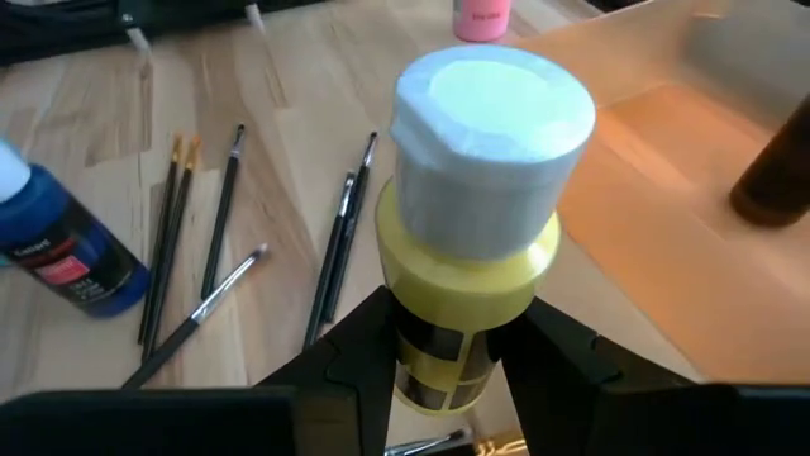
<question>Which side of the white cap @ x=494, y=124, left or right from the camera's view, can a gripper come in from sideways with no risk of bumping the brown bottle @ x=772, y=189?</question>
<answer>left</answer>
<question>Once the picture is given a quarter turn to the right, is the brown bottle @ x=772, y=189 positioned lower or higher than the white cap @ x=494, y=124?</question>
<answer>lower</answer>
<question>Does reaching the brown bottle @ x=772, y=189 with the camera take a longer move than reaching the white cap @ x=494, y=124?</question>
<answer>yes</answer>
